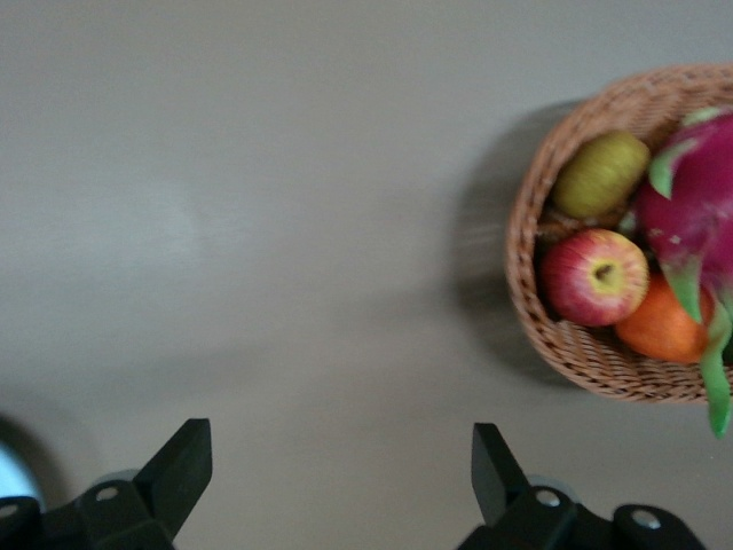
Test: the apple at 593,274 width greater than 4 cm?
yes

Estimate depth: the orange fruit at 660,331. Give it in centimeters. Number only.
31.9

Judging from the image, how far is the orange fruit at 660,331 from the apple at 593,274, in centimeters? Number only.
6.8

